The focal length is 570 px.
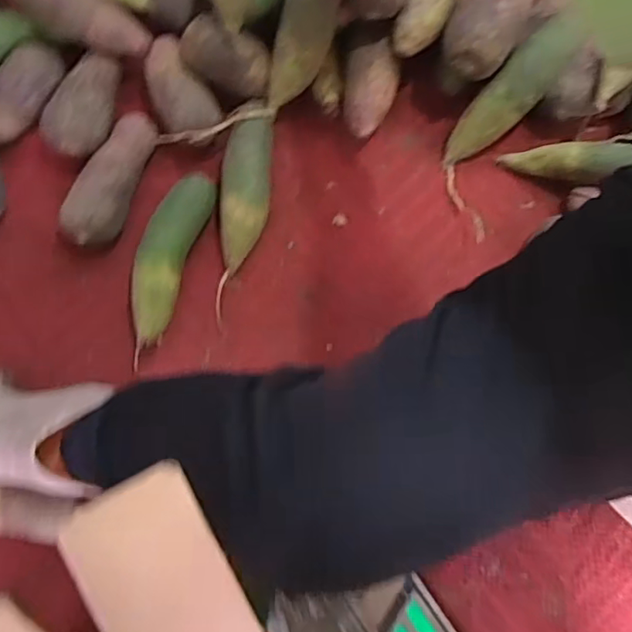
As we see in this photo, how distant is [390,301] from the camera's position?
27.38 inches

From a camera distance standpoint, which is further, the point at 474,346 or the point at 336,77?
the point at 336,77

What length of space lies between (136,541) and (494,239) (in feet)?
1.809

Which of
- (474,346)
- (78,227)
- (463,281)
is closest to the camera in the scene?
(474,346)

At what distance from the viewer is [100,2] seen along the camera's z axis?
640mm

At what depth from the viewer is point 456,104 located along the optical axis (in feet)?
2.340

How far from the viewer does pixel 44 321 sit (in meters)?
0.650

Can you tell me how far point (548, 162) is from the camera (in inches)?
26.80

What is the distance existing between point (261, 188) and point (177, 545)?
448 mm

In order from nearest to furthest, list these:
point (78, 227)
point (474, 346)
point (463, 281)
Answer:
1. point (474, 346)
2. point (78, 227)
3. point (463, 281)

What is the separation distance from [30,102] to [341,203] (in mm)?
401

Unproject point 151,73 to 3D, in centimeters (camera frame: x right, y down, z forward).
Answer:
(-20.3, -30.0, 66.8)

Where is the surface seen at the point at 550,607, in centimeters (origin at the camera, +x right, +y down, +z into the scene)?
(24.7, 30.4, 65.1)

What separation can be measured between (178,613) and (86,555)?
5.1 cm

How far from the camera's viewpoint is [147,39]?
0.663 meters

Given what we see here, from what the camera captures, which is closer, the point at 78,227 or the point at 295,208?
the point at 78,227

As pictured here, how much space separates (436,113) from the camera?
2.375ft

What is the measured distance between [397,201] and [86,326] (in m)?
0.407

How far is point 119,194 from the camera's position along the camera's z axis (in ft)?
2.119

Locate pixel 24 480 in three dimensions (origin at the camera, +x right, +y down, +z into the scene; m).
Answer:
(-0.270, 0.149, 0.539)

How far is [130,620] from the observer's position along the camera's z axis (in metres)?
0.280

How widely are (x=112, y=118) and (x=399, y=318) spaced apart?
416 millimetres

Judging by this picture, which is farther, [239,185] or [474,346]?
[239,185]
